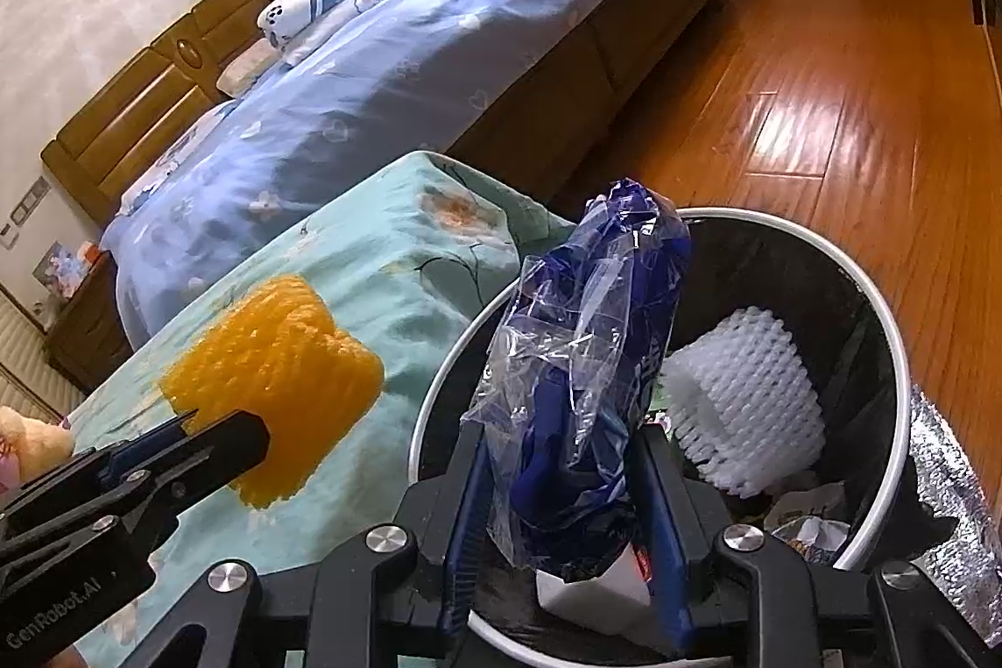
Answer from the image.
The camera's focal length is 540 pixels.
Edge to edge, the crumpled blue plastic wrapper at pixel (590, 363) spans 3.6 cm.
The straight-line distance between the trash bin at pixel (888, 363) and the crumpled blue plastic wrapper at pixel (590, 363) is 11.5 cm.
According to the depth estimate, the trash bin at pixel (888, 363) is 15.4 cm from the camera.
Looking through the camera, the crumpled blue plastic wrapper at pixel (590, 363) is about 10.5 cm away.
